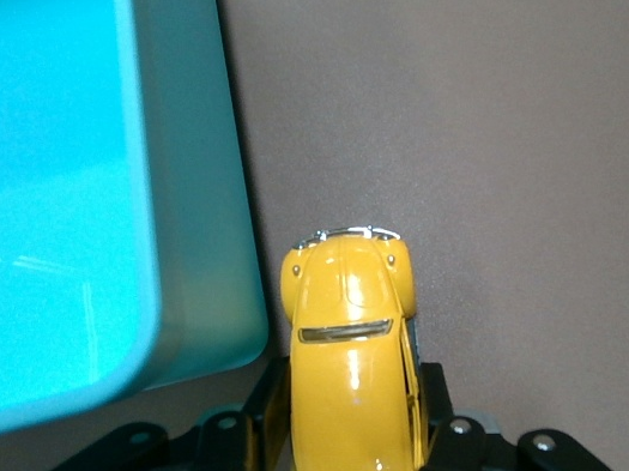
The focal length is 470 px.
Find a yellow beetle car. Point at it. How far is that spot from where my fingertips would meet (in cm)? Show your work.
Where the fingertips would meet: at (355, 403), depth ≈ 16.4 cm
Yellow beetle car: at (348, 291), depth ≈ 14.9 cm
Forward = object depth - fingertip depth = 14.9 - 16.4 = -1.5 cm
Right of the fingertips ≈ -0.1 cm
Down from the fingertips ≈ -4.2 cm
Total distance = √(forward² + right² + down²) = √((-1.5)² + (-0.1)² + (-4.2)²) = 4.5 cm
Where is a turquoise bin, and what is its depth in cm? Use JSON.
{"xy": [106, 273], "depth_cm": 18.7}
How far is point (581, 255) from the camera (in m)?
0.182
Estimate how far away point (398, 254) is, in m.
0.160
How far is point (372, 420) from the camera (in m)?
0.134
